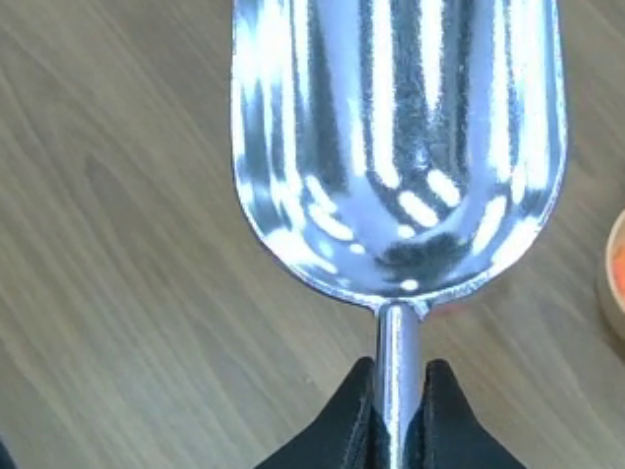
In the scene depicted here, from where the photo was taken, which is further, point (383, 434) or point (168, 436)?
point (168, 436)

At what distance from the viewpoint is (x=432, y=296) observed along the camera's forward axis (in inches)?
4.80

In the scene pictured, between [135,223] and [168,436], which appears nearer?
[168,436]

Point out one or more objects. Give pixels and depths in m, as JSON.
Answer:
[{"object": "metal scoop", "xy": [391, 54], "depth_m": 0.126}]

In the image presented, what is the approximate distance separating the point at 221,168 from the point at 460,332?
0.154 metres

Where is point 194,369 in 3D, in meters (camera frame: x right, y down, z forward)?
(-0.057, 0.067, 0.391)

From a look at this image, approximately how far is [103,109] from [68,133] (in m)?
0.023

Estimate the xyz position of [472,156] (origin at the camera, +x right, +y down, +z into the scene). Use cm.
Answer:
(2.6, -1.3, 12.3)

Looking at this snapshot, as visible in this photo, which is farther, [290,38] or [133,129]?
[133,129]

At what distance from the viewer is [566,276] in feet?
1.201

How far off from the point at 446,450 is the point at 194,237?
0.329 meters

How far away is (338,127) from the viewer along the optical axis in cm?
12.6

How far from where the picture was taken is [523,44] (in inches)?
4.95

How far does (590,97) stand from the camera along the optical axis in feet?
1.294

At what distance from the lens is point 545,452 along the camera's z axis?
0.342 metres

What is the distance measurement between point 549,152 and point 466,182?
1.5cm

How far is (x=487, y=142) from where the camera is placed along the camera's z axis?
0.404 feet

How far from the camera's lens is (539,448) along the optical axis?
13.50 inches
